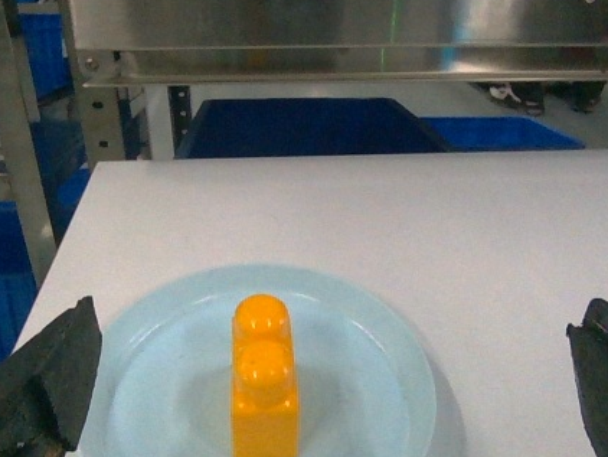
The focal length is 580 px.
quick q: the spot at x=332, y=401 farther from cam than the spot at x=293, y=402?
Yes
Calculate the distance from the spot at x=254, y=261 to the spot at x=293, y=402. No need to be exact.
The estimated distance from the spot at x=293, y=402 to the spot at x=254, y=261 is 16 centimetres.
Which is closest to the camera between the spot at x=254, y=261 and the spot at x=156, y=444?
The nearer to the camera, of the spot at x=254, y=261 and the spot at x=156, y=444, is the spot at x=156, y=444.
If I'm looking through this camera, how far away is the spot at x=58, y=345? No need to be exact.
The z-distance from the camera to the spot at x=58, y=345 is 9 centimetres.
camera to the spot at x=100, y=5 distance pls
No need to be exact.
In this image, the depth of the spot at x=100, y=5 is roughly 46 centimetres.
